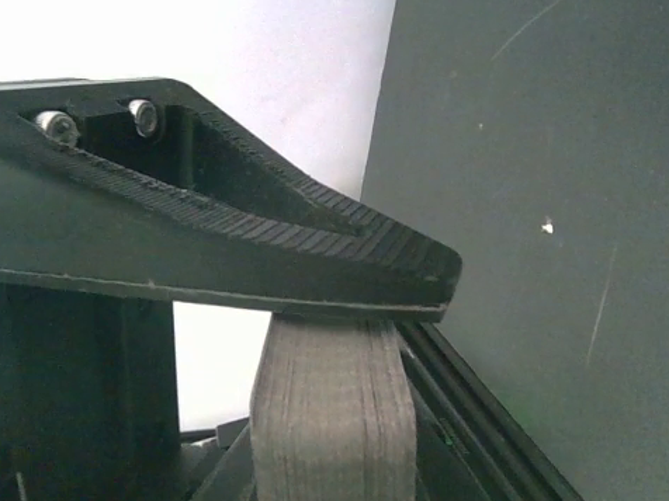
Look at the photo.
Estimate the distance from the camera to the surface at (x=411, y=268). In centimetres, please. No need to be exact.
=> 8cm
Now determine: the surface at (x=651, y=194) or the surface at (x=562, y=319), which is farther from the camera?
=> The surface at (x=562, y=319)
Is the surface at (x=467, y=215) more in the foreground than the surface at (x=529, y=21)? Answer yes or no.
=> No
Tell me the distance from the viewpoint to the surface at (x=509, y=421). In centimetres, please. No need to be exact.
=> 32cm
Looking at this photo, what's the depth of the surface at (x=467, y=299) in centimetres? No need to be exact.
=> 36cm
What's the straight distance from the surface at (x=467, y=299) over to the surface at (x=411, y=268) in centimetres? No need to be exact.
=> 29cm
